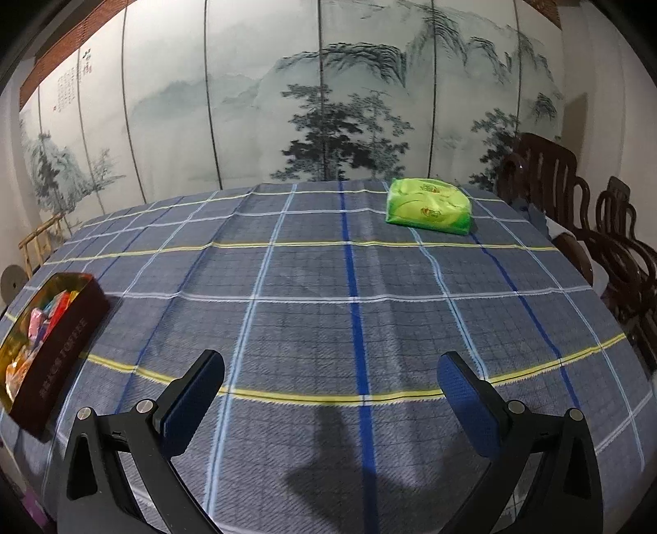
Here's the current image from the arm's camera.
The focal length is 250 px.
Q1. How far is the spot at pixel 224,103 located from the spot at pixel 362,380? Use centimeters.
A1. 114.7 cm

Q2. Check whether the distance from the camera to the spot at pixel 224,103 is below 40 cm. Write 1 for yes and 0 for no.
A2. 0

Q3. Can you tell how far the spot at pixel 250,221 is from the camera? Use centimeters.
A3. 42.0 cm

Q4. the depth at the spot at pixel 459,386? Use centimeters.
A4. 8.8 cm

